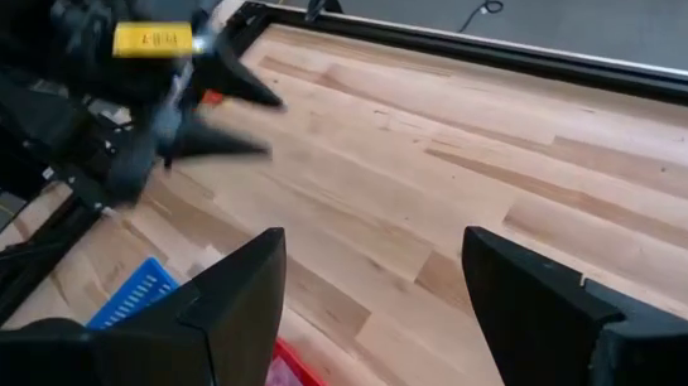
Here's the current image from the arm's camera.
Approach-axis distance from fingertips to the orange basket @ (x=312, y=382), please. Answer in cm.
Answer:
Estimated 15.0 centimeters.
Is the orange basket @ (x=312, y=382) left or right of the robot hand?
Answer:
That's left.
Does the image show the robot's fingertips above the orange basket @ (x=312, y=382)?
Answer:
Yes.
